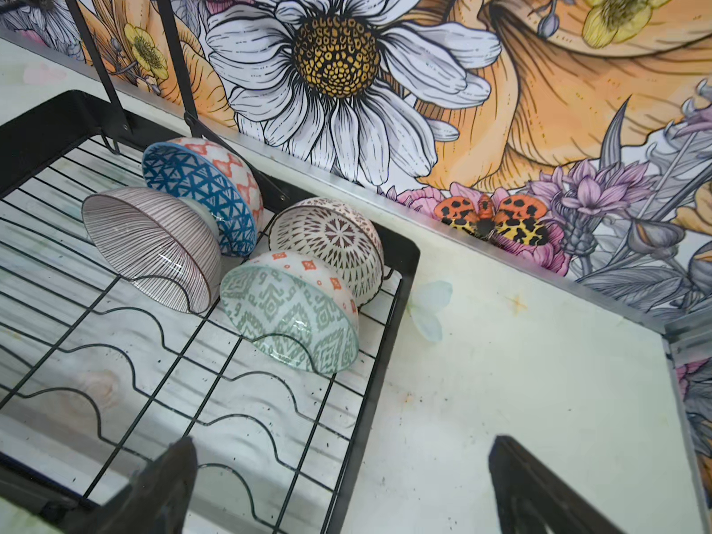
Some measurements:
Input: What sign is the dish rack seen at 73,375's horizontal offset from centre if leftward counts as positive, negative or positive?
Output: Positive
Input: Which half of the photo would a careless crop have to discard to lose the part of the dish rack seen at 73,375, left or right?
Output: Left
